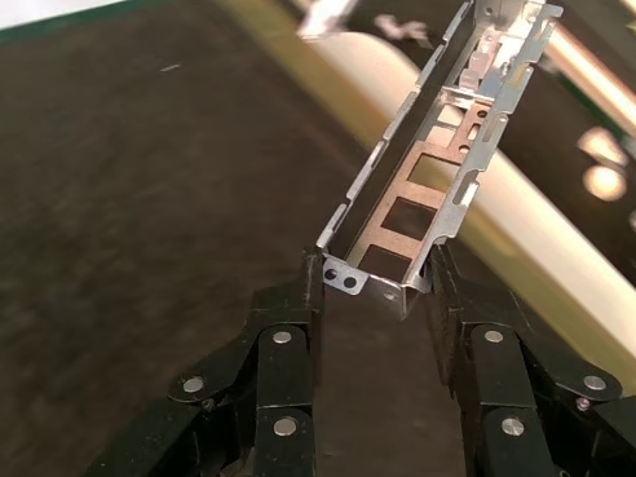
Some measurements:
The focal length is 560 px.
- Looking at this photo, what's the depth of the spot at (272, 437)? Answer in a sentence.
- The camera's distance to the spot at (272, 437) comes out to 9 centimeters.
- Find the depth of the spot at (283, 309). Answer in a sentence.
- From the lens, the spot at (283, 309) is about 13 centimeters away.
- What is the distance between the spot at (83, 36) and the spot at (548, 234), measured point to point? Answer in a sentence.
- Going straight from the spot at (83, 36) to the spot at (548, 234) covers 40 centimeters.
- How far into the scene is the spot at (407, 35), counting from the camera? Answer in a sentence.
- The distance from the camera to the spot at (407, 35) is 130 centimeters.
- what is distance of the spot at (548, 234) to the camera
Answer in a sentence.
- Seen from the camera, the spot at (548, 234) lies at a depth of 51 centimeters.
- Estimate the camera's range to the spot at (613, 51). Tell me briefly.
- The depth of the spot at (613, 51) is 83 centimeters.
- How far is the spot at (613, 51) to the spot at (407, 35)? Answer in a sentence.
- Taking depth into account, the spot at (613, 51) and the spot at (407, 35) are 55 centimeters apart.
